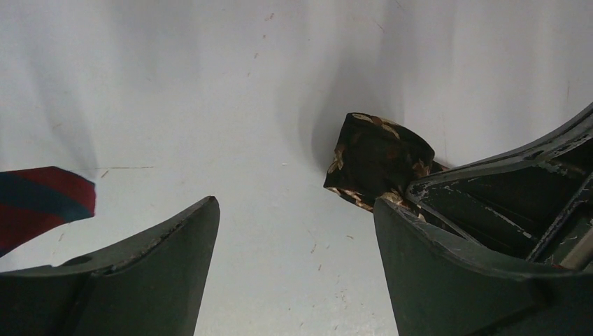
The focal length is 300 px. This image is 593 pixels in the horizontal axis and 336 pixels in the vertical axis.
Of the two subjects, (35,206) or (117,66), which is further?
(117,66)

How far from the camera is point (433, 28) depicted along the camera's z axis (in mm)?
276

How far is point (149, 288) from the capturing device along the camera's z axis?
0.08 metres

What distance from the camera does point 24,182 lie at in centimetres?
13.7

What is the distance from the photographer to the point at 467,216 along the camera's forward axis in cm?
18.9

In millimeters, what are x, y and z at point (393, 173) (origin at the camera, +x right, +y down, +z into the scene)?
(66, 3, 209)

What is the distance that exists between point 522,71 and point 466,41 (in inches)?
3.61

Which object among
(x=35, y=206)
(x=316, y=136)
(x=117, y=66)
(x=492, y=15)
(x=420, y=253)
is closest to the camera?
(x=420, y=253)

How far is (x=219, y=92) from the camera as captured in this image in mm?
211

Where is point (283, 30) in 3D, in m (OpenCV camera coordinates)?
(-0.011, -0.103, 0.224)

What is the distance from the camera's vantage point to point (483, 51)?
30.3cm

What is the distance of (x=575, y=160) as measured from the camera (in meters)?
0.14

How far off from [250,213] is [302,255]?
0.192 ft

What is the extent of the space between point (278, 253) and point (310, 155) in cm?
8.4

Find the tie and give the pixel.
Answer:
[377,157]

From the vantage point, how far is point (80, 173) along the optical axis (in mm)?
185

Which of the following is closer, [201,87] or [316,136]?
[201,87]

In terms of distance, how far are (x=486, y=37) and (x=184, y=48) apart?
0.957 ft
